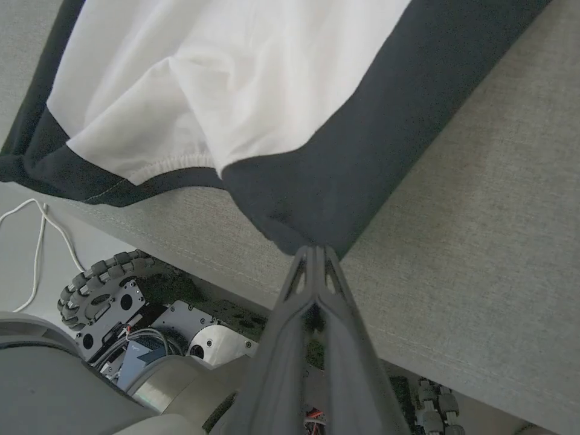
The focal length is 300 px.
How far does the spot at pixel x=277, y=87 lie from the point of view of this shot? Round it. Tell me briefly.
I'd estimate 16 cm.
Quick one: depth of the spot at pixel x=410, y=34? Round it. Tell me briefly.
Somewhere near 12 cm.
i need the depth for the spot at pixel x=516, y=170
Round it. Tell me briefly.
Approximately 13 cm.
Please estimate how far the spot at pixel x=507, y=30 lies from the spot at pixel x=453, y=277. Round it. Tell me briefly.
Just about 12 cm.
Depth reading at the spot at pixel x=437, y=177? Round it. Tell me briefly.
Close to 14 cm.
